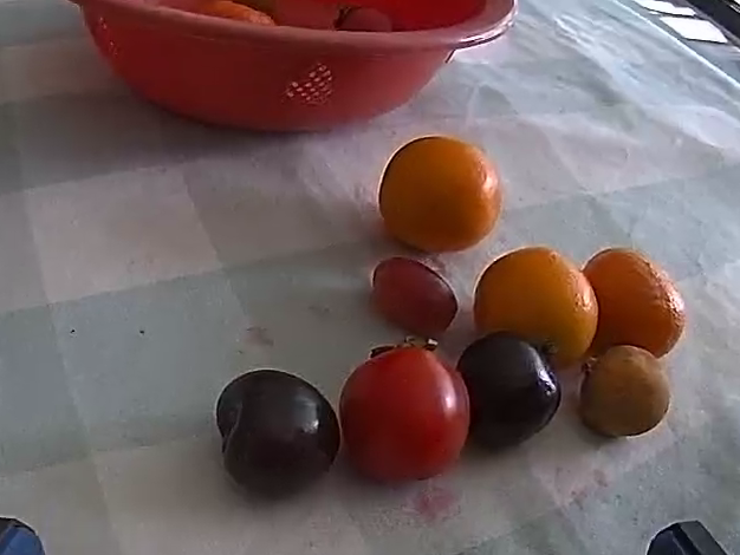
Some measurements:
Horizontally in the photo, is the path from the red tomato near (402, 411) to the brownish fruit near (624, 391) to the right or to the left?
right
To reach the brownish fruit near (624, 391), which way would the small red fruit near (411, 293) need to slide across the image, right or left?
right
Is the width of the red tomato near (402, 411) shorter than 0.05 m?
yes
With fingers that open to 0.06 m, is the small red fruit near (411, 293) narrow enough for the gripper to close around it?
yes
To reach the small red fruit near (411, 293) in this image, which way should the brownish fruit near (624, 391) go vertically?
up
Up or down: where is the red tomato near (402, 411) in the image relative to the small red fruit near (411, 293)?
down
